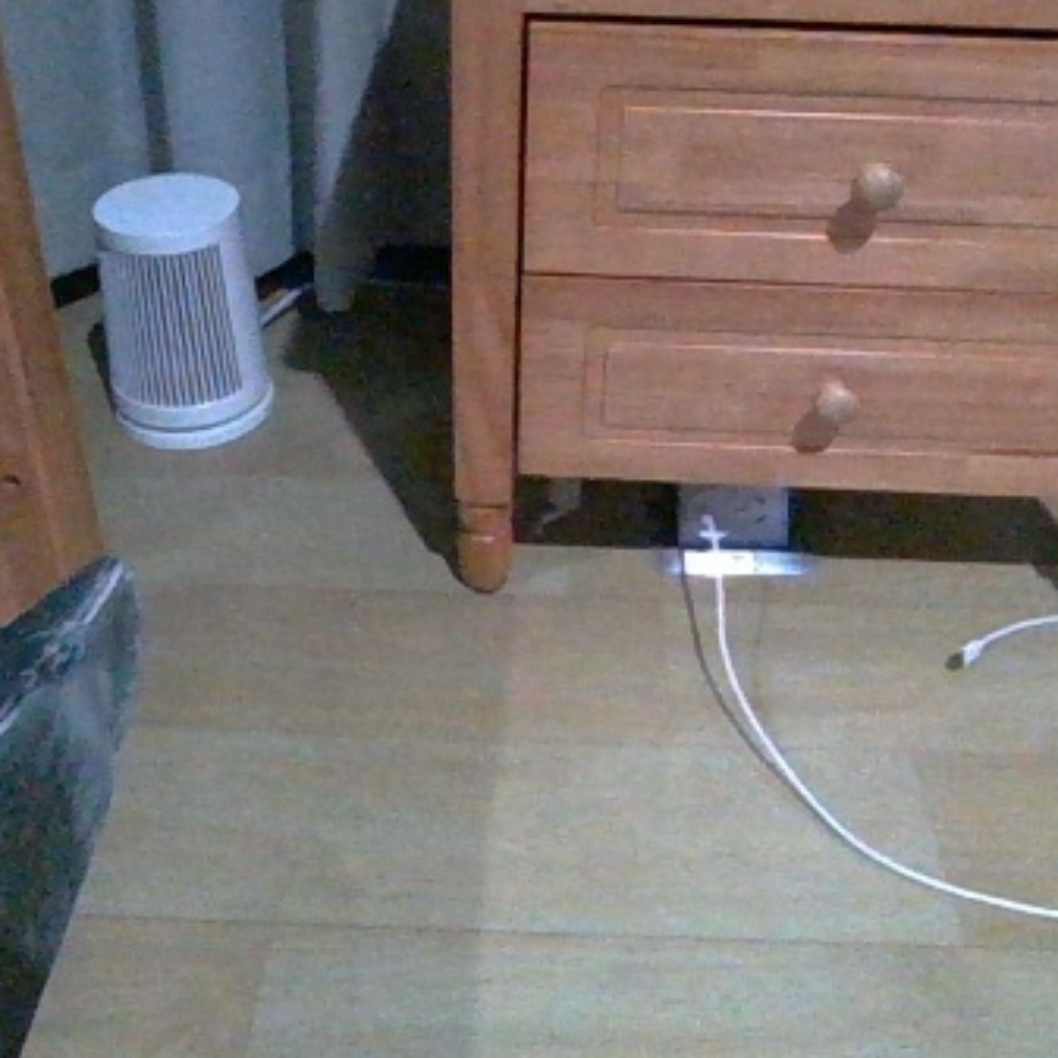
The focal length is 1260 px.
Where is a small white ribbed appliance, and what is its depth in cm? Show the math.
Position in the image: (186, 309)
Opposite edges: (160, 173), (199, 447)
Span in pixels = sqrt((199 - 160)^2 + (447 - 173)^2) = 277 px
True span: about 22.2 cm
Distance = focal length * true span / span in pixels = 1260 * 22.2 / 277 = 101.0 cm
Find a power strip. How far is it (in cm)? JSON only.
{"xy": [726, 516], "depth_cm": 90.3}
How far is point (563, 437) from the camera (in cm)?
78.1
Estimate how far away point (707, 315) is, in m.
0.73
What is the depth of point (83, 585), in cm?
9.3
